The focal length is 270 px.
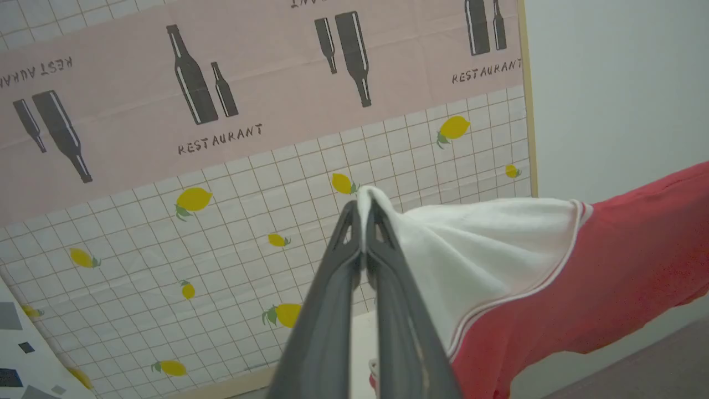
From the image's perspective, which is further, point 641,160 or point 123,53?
point 641,160

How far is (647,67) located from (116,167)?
1407 millimetres

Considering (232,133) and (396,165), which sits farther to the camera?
(396,165)

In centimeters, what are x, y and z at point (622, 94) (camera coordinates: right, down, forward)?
(79.4, -28.0, 75.6)

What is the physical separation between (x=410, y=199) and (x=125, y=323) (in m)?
0.734

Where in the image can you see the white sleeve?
[487,250]

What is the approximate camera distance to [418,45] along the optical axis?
0.558 m

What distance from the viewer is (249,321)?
2.157 feet

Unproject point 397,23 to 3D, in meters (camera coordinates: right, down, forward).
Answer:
(0.089, -0.337, 0.542)

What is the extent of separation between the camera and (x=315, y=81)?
0.543 metres

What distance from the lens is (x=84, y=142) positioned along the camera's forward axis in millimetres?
500

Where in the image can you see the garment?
[610,266]

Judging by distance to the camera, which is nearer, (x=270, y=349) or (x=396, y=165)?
(x=396, y=165)

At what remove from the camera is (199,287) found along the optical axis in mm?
613

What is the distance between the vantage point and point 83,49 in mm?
466

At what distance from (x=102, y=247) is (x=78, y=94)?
314 mm

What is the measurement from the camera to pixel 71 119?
0.488 metres

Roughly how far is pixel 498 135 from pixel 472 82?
142 mm

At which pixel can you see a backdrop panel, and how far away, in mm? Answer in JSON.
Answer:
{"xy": [222, 167], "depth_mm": 554}

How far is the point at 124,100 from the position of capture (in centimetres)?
49.7
